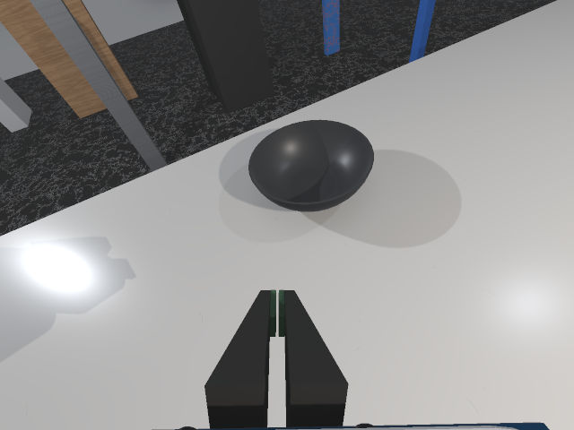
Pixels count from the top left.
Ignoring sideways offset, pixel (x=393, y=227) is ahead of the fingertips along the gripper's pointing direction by 0.22 meters.
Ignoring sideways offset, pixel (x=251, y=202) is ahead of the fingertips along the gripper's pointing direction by 0.29 meters.
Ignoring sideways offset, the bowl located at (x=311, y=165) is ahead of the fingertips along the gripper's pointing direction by 0.33 meters.
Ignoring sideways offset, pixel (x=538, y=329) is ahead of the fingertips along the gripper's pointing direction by 0.10 meters.
